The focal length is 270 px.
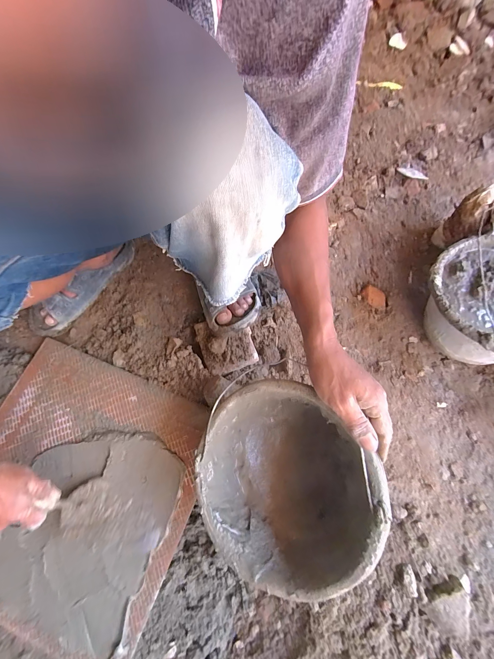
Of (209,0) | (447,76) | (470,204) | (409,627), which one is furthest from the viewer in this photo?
(447,76)

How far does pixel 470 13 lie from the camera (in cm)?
90.8

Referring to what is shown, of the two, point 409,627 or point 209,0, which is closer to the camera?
point 209,0

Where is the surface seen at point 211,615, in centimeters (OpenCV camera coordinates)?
(-5.7, 45.2, 42.2)

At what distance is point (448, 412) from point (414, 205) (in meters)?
0.497

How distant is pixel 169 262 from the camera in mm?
618

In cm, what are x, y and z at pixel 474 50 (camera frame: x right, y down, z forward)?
(75.6, -92.9, 88.9)

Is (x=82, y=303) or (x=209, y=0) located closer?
(x=209, y=0)

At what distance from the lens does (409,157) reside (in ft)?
2.353

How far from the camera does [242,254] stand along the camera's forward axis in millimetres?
219

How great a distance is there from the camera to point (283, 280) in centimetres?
36.8

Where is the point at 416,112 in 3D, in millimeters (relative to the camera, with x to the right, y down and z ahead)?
(493, -632, 778)

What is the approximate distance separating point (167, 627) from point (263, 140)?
650 mm

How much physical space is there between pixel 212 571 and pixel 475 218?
2.520 ft

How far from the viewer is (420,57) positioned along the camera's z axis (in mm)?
867

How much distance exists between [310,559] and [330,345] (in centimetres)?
27.6

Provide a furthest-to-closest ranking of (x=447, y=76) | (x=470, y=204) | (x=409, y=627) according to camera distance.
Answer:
(x=447, y=76), (x=470, y=204), (x=409, y=627)

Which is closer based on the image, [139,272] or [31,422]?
[31,422]

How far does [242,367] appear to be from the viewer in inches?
19.66

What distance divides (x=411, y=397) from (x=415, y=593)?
0.300 metres

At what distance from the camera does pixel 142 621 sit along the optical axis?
39.6cm

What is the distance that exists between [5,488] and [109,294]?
368 millimetres

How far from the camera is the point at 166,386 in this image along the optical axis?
49.8 centimetres
